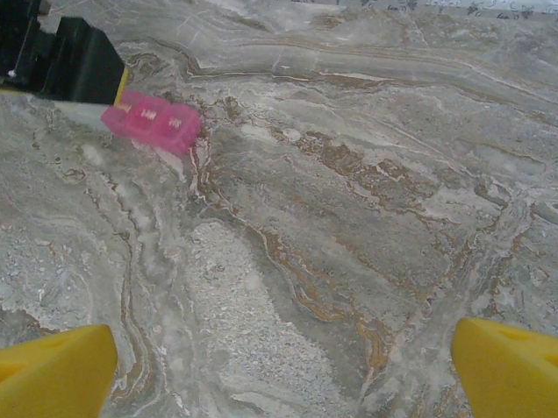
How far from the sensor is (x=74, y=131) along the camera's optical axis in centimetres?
33.6

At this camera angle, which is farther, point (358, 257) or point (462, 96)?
point (462, 96)

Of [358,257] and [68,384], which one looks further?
[358,257]

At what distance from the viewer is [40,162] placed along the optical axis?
0.322 metres

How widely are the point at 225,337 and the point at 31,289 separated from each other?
0.526 feet

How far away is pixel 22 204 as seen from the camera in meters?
0.301

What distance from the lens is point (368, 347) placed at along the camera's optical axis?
21.9 centimetres

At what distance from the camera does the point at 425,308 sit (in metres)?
0.226

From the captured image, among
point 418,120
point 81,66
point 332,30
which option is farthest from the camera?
point 332,30

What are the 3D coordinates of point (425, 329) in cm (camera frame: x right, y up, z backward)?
(9.5, -7.8, -22.1)

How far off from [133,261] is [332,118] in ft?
0.681

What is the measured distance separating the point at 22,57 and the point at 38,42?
0.053 feet

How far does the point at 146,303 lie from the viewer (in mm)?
248

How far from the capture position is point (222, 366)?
22.3 centimetres

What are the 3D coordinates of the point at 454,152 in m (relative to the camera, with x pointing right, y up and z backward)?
(0.144, 0.047, -0.281)

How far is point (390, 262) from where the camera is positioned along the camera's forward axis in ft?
0.799

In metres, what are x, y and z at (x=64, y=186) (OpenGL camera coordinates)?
(-0.193, 0.021, -0.306)

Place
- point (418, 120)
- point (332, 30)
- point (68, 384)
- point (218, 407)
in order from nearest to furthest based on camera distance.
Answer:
point (68, 384) → point (218, 407) → point (418, 120) → point (332, 30)

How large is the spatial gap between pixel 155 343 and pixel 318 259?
0.127 metres

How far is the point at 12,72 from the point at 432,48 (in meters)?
0.352

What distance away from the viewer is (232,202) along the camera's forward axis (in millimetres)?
280

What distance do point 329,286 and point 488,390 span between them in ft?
0.531
